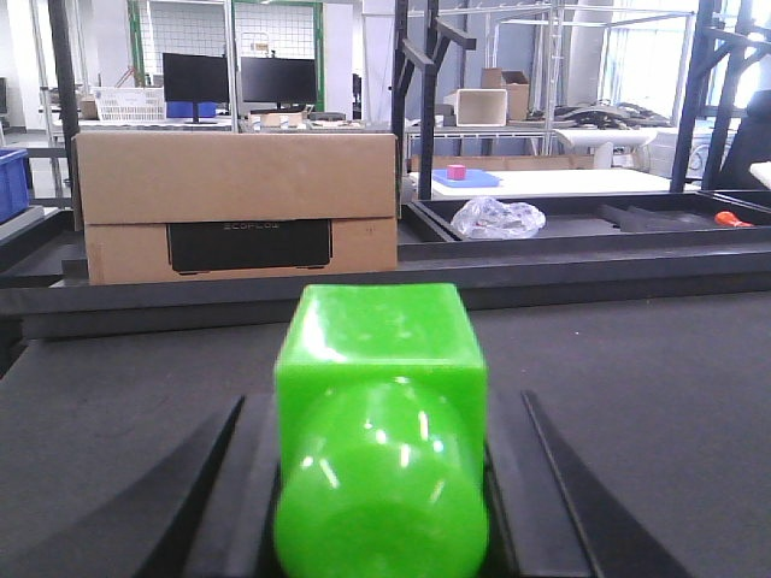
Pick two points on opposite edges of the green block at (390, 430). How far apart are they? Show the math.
Actual size ≈ 3.0 cm
Endpoints: (278, 430), (486, 430)
Apparent size = 486 − 278 = 208 px
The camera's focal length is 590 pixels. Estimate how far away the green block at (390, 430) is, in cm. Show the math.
Depth = focal length × actual size ÷ apparent size = 590 × 3.0 ÷ 208 = 8.5 cm
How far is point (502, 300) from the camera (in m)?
0.989
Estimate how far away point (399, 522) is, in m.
0.075
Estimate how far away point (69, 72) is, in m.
1.620
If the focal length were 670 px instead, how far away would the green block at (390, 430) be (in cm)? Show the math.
Depth = focal length × actual size ÷ apparent size = 670 × 3.0 ÷ 208 = 9.7 cm
